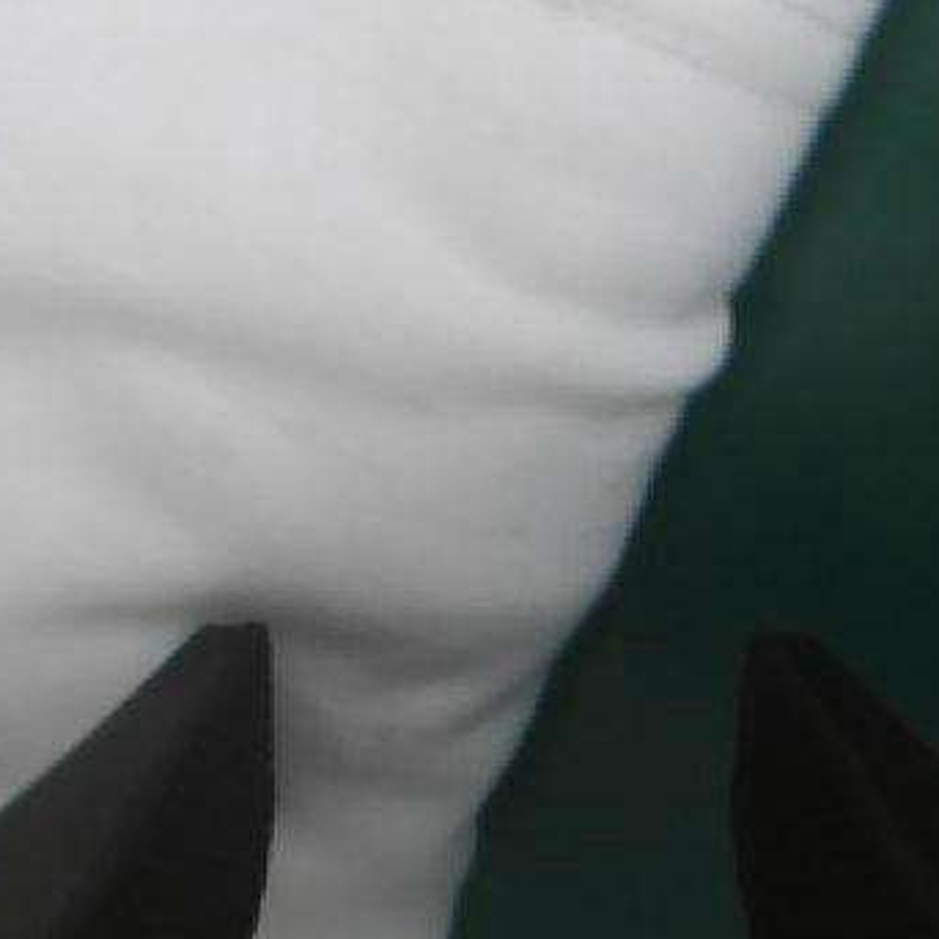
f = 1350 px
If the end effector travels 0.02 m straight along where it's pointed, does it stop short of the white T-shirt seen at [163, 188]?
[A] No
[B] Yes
[A] No
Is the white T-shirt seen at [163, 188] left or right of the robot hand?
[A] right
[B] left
[B] left
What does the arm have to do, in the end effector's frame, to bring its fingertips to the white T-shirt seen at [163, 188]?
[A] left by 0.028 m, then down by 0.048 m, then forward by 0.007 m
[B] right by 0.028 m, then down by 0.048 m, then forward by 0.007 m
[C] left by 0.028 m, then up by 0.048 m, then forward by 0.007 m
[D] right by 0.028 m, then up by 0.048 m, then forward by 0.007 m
[C] left by 0.028 m, then up by 0.048 m, then forward by 0.007 m
